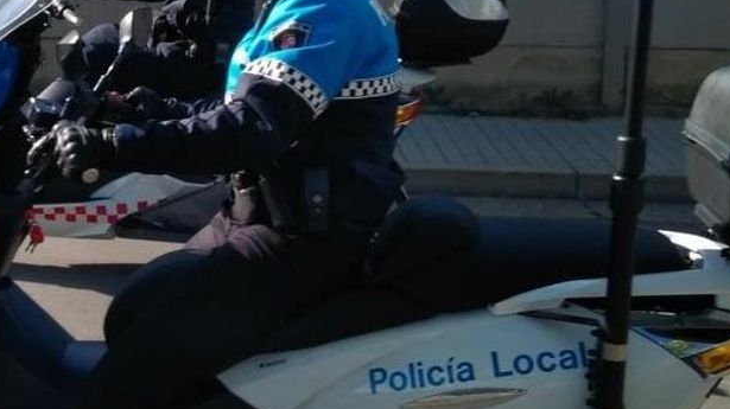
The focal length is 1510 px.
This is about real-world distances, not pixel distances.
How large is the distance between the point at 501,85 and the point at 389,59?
22.9ft

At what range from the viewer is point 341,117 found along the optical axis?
322 centimetres

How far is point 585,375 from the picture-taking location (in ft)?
10.5

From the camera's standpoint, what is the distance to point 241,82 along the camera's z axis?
10.1 ft

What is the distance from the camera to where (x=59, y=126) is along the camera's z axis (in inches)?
118

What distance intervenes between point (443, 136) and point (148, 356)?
6.47 meters

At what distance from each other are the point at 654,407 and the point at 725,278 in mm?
313

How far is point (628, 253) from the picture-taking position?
3.07 meters

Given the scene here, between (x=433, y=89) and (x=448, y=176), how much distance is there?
168cm

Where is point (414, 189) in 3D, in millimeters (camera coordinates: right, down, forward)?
(283, -88, 8600)

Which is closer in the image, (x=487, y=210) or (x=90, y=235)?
(x=90, y=235)

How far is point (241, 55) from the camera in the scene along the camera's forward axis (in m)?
3.21

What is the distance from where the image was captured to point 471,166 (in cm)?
865

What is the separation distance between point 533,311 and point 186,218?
10.6ft

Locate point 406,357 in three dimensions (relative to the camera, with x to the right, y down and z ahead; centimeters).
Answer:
(9, 32, 319)

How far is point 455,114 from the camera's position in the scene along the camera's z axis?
33.4ft

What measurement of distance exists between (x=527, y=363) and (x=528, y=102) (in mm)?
7116

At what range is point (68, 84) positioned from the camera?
3583mm

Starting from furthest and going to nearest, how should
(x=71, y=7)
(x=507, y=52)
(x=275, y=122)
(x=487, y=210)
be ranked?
(x=507, y=52) > (x=487, y=210) > (x=71, y=7) > (x=275, y=122)

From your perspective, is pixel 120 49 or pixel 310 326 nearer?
pixel 310 326

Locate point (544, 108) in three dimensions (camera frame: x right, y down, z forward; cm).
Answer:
(120, -65, 1019)

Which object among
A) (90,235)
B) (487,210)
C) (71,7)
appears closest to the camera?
(71,7)

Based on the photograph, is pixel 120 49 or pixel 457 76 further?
pixel 457 76
